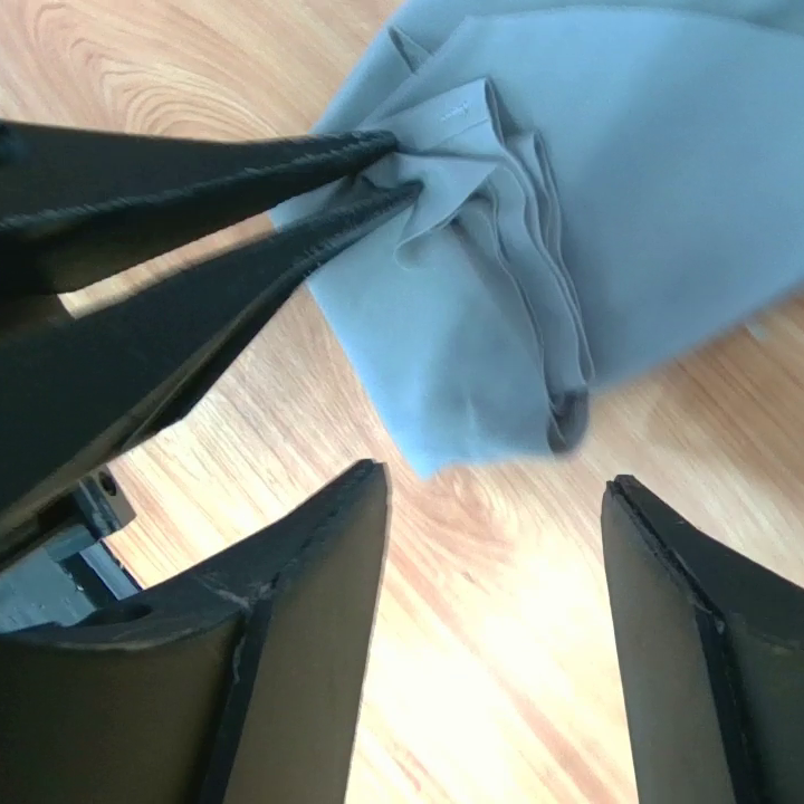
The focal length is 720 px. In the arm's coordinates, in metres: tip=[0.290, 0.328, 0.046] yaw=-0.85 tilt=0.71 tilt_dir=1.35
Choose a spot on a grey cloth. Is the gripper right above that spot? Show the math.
Grey cloth: at (669, 152)
Going straight down, the gripper lands at: (523, 455)
Error right in the picture ≈ 0.026 m
Error up in the picture ≈ 0.065 m
Picture right, in the arm's axes = (cos(yaw), sin(yaw)) = (cos(-0.85), sin(-0.85)) = (0.660, -0.751)
Picture up, in the arm's axes = (-sin(yaw), cos(yaw)) = (0.751, 0.660)
Move = error right · picture right + error up · picture up = 0.026 · (0.660, -0.751) + 0.065 · (0.751, 0.660) = (0.066, 0.023) m
New position = tip + move = (0.290, 0.328) + (0.066, 0.023) = (0.356, 0.351) m
Length of the move = √(0.066² + 0.023²) = 0.070 m
Lined up (within 0.02 m)? 0.070 ≥ 0.02, so no
